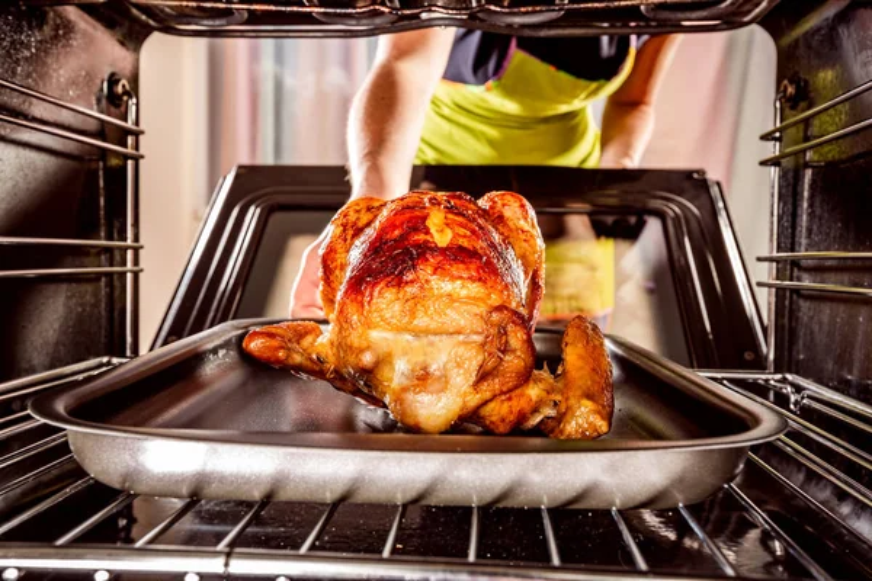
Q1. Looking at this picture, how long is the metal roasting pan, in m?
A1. 0.380

